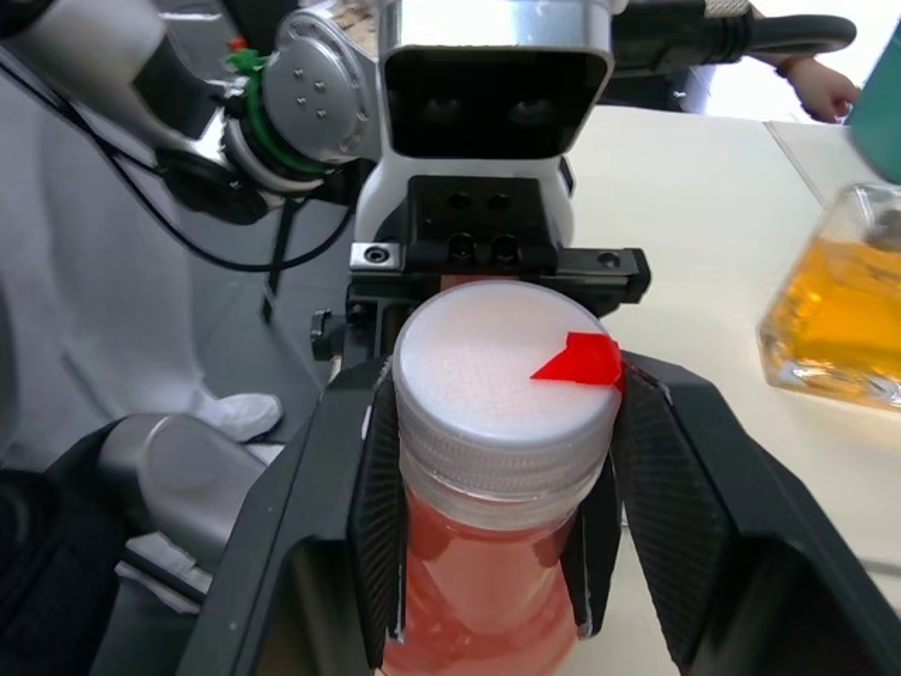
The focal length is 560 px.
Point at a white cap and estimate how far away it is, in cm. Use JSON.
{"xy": [501, 447], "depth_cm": 7.9}
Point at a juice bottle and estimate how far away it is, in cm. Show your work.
Pixel: (831, 330)
Endpoints: (830, 209), (830, 396)
Span in pixels = 396 − 209 = 187 px
Actual span ≈ 11.0 cm
Distance from the camera = focal length × actual span / span in pixels = 560 × 11.0 / 187 = 32.9 cm
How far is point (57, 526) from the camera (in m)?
0.343
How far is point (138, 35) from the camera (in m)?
0.255
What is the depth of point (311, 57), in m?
0.208
